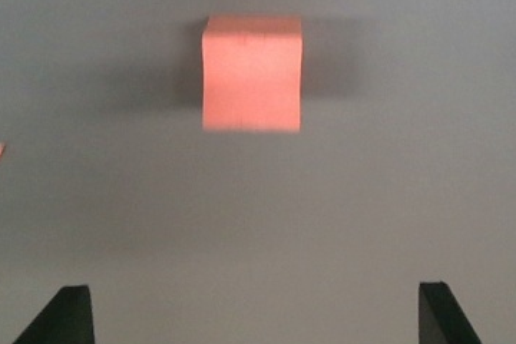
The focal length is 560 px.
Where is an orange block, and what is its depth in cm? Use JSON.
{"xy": [252, 53], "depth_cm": 33.6}
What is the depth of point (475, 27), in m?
0.39
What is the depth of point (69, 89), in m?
0.41
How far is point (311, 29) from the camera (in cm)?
38.9
